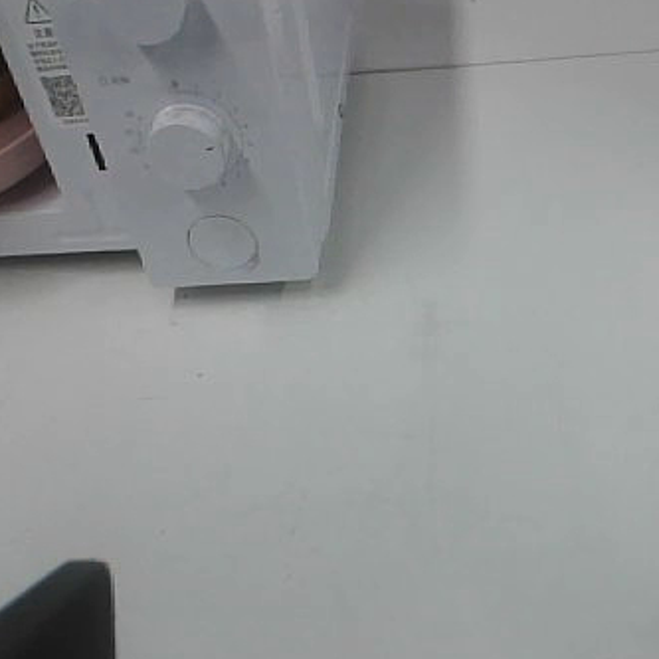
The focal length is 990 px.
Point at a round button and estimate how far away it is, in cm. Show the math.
Location: (192, 149)
Opposite edges: (149, 148), (236, 148)
Span in pixels = 236 − 149 = 87 px
Actual span ≈ 3.9 cm
Depth = focal length × actual span ÷ span in pixels = 990 × 3.9 ÷ 87 = 44.4 cm
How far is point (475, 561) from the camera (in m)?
0.419
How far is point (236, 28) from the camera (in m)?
0.422
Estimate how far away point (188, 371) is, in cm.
51.0
